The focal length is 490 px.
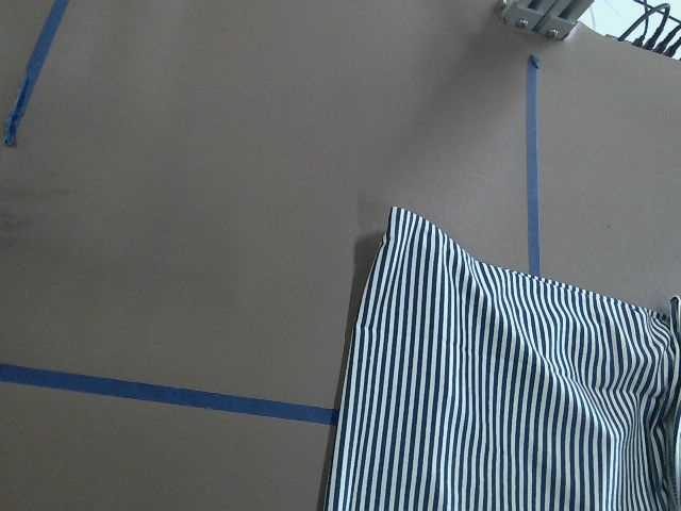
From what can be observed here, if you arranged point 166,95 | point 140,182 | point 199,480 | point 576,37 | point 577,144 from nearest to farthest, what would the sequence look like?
point 199,480 → point 140,182 → point 166,95 → point 577,144 → point 576,37

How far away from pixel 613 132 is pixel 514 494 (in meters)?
0.336

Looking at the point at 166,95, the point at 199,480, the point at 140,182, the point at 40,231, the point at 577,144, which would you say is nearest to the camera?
the point at 199,480

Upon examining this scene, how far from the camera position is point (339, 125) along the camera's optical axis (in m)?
0.399

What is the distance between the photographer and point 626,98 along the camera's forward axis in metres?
0.481

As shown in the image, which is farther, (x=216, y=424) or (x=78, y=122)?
(x=78, y=122)

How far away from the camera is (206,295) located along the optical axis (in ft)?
1.093

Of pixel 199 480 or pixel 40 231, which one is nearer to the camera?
pixel 199 480

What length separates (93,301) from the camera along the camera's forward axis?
12.44 inches

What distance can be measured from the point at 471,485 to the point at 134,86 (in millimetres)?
370

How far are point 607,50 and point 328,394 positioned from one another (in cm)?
43.8

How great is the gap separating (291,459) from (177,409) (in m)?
0.078

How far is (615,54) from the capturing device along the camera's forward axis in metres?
0.495

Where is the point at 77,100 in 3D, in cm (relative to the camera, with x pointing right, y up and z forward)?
(-19.0, 11.3, 35.5)

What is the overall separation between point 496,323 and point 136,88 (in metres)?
0.318

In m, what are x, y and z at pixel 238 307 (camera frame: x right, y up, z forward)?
(-0.069, -0.033, 0.335)

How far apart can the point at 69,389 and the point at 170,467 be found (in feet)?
0.254

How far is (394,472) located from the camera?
32.2 cm

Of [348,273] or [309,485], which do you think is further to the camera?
[348,273]

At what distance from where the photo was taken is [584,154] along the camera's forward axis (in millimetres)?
446

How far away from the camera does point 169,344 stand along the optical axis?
318mm

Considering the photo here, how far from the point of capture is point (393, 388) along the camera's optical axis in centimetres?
33.9

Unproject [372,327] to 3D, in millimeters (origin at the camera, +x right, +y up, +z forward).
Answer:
(23, -49, 350)
